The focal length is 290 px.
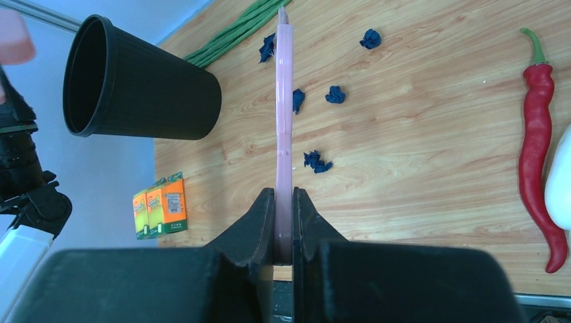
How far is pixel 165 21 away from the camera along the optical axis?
863 millimetres

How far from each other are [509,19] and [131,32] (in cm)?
95.5

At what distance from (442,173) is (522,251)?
127 mm

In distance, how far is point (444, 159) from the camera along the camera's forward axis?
0.405 meters

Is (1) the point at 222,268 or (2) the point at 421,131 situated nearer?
(1) the point at 222,268

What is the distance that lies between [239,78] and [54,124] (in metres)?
0.514

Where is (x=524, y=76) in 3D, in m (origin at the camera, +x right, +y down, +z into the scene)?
(0.294, -0.102, 0.348)

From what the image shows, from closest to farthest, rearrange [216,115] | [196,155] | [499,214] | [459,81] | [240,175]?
[499,214] → [459,81] → [240,175] → [216,115] → [196,155]

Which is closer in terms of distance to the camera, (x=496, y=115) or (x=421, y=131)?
(x=496, y=115)

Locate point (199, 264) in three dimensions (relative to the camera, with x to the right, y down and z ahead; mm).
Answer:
(-9, 12, 33)

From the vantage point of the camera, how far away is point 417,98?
434mm

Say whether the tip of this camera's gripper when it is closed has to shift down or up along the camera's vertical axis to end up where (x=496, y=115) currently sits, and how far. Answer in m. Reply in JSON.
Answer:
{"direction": "up", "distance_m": 0.076}

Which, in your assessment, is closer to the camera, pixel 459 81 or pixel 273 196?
pixel 273 196

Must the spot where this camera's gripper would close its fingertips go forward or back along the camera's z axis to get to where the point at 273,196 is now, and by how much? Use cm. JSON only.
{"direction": "back", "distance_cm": 2.0}

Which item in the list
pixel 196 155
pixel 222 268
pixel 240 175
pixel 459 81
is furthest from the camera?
pixel 196 155

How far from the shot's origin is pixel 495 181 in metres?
0.368

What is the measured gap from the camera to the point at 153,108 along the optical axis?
1.894 feet

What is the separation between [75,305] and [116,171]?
94.8 cm

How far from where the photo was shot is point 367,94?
484mm

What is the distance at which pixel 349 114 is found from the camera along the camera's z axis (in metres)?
0.501

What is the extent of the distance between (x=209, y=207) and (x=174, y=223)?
106 mm

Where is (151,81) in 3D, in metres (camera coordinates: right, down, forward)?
(-0.256, -0.153, 0.559)

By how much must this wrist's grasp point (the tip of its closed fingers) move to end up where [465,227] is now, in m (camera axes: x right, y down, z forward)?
(0.251, 0.072, 0.234)

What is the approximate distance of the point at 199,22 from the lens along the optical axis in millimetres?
803

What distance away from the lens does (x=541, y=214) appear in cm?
32.4

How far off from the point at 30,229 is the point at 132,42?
0.360 m

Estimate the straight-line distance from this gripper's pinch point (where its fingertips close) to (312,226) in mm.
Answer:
59
